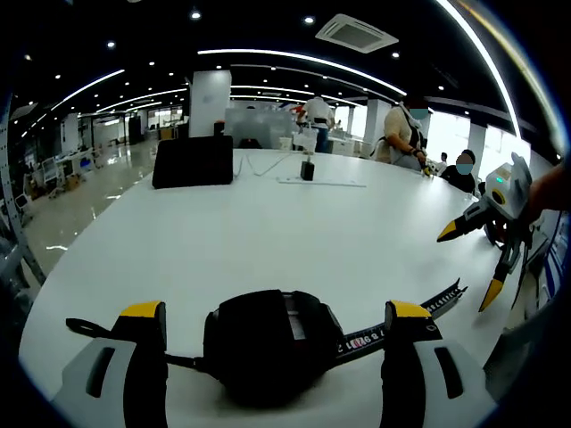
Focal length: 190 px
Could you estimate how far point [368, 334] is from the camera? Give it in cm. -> 14 cm
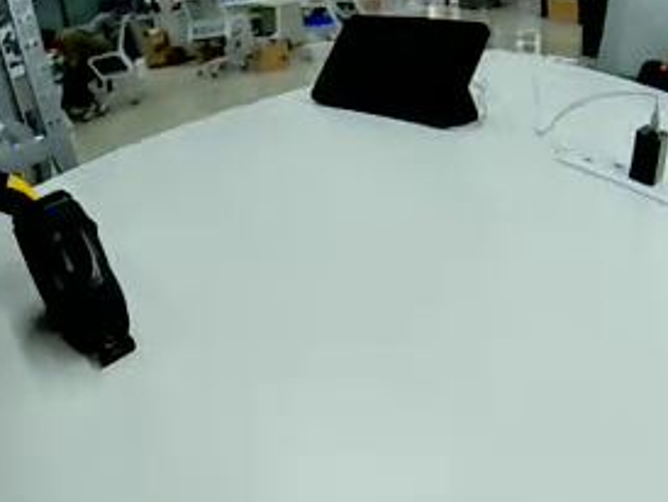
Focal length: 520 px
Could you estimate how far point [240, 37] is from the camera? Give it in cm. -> 415 cm
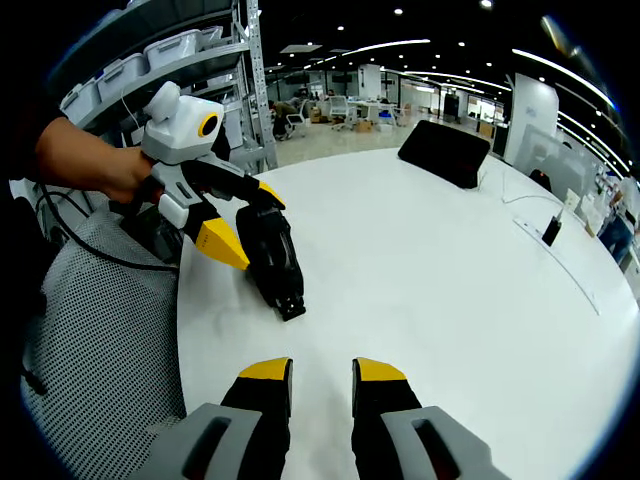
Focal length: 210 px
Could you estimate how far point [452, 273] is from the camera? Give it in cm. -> 22 cm
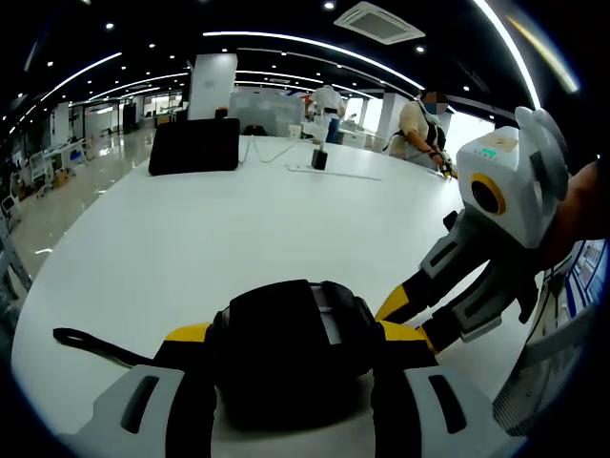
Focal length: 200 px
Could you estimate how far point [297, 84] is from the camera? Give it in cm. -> 496 cm
